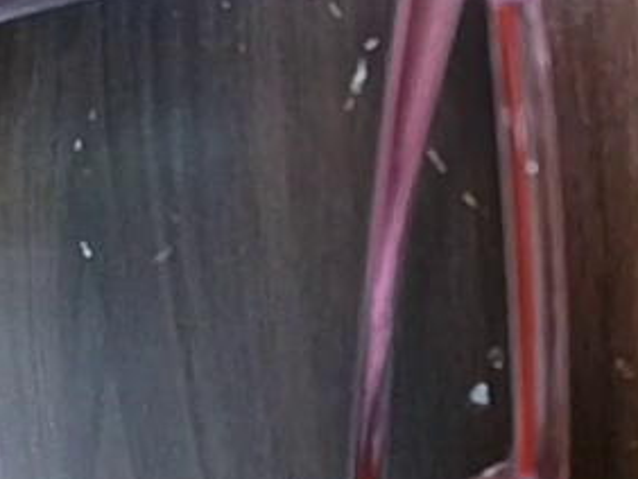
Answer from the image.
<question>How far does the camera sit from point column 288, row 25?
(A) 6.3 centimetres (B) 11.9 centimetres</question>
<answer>(B)</answer>
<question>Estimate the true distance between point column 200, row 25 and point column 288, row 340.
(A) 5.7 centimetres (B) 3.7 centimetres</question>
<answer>(A)</answer>
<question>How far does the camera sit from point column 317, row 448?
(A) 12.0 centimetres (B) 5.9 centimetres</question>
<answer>(A)</answer>
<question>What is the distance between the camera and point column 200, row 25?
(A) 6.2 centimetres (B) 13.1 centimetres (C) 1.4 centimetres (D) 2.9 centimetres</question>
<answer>(B)</answer>
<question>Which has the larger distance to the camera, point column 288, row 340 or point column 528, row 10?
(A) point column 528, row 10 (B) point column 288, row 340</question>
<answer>(B)</answer>
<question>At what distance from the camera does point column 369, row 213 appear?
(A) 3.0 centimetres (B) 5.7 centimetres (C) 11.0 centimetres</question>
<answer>(C)</answer>
